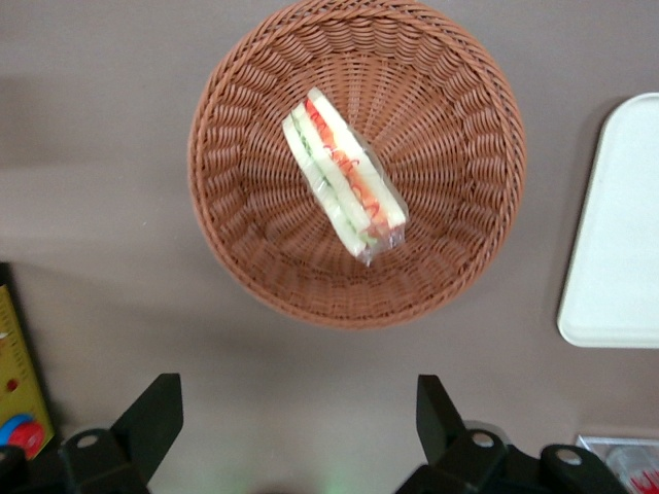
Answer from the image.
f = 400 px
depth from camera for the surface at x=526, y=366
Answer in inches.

around 18.7 inches

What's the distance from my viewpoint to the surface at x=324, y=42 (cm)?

around 33.4 centimetres

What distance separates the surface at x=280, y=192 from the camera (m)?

around 0.397 metres

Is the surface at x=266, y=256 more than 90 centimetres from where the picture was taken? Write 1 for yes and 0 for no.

0

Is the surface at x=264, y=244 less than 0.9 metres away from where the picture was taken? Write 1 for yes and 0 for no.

1

